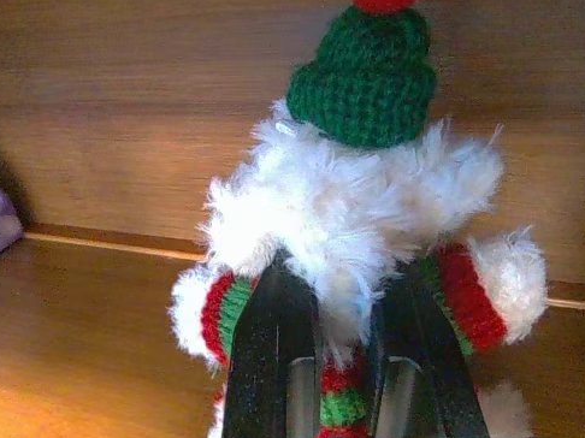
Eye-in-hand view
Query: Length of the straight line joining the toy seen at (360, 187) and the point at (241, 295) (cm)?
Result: 3.4
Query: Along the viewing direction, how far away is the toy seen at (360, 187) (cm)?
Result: 9.5
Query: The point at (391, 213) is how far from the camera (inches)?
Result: 3.8
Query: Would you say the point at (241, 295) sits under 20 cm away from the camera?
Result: Yes
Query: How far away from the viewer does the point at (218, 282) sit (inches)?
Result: 4.3
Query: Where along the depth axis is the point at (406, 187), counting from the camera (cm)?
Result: 9.8
